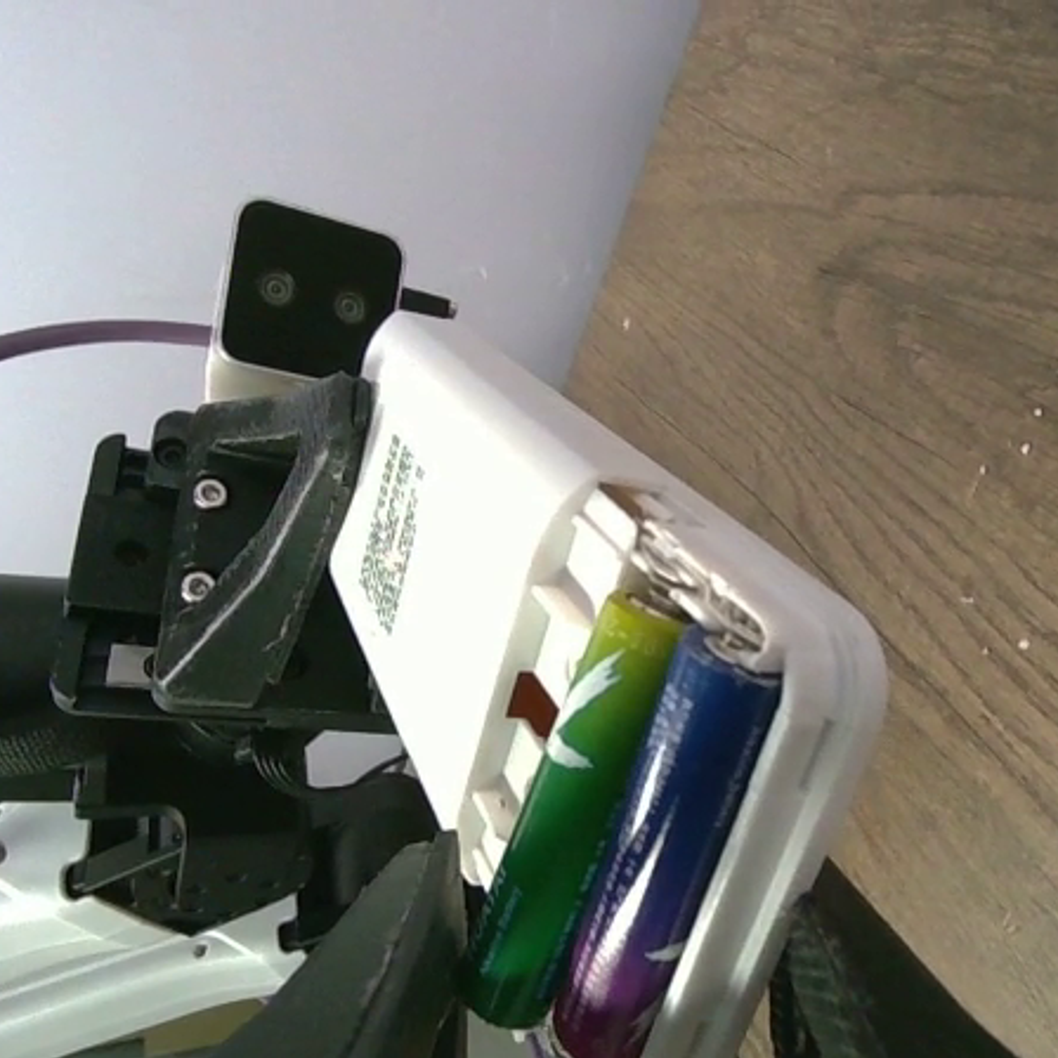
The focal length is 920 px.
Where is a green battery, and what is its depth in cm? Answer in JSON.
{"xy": [537, 898], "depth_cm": 8.6}
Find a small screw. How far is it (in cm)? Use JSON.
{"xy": [211, 494], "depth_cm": 19.5}
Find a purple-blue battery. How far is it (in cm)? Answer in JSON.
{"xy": [716, 709], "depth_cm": 7.5}
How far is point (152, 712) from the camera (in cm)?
20.5
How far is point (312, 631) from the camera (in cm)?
19.8
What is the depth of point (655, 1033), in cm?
8.3
